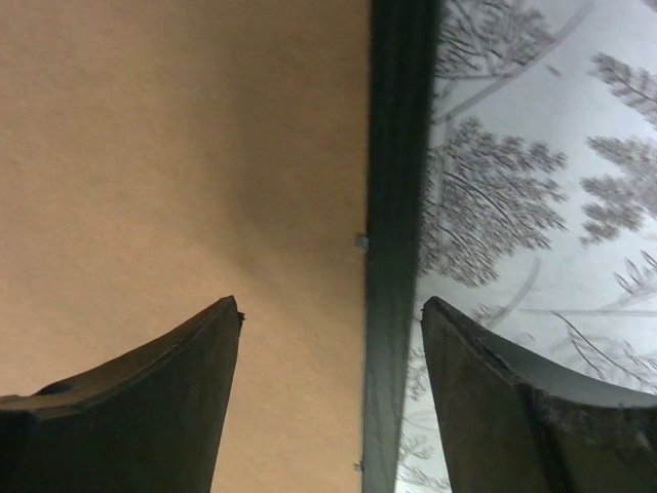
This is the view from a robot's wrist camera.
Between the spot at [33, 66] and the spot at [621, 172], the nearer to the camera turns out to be the spot at [621, 172].
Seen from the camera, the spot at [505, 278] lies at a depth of 15 cm.
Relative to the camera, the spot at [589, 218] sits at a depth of 13 cm.
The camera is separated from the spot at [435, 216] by 14 cm.
